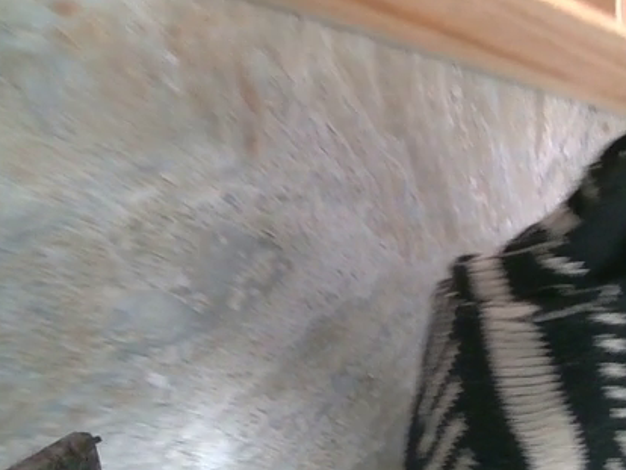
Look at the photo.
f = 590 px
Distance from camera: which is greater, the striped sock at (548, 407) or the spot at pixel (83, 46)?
the spot at pixel (83, 46)
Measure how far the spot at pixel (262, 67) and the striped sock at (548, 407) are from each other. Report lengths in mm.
roughly 123 mm
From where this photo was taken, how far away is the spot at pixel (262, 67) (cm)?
roughly 17.7 cm
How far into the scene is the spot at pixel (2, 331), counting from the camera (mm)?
roughly 138 mm
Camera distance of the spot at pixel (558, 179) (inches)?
roughly 9.8 in
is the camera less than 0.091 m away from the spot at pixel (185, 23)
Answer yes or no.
no
